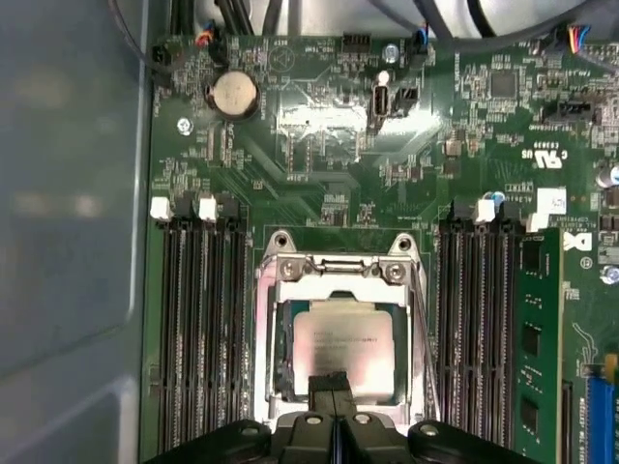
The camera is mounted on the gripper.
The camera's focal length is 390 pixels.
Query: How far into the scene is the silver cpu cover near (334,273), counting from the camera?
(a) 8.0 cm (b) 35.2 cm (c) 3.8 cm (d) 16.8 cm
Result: (d)
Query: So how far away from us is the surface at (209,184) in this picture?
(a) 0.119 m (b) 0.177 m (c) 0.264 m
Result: (b)
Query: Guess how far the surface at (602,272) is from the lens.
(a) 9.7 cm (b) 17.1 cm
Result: (b)
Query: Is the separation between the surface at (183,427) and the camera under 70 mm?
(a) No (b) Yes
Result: (a)
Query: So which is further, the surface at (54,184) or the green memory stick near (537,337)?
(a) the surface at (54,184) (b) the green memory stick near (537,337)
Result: (b)
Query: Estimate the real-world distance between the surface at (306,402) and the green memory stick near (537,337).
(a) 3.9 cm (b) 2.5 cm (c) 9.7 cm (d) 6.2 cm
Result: (c)
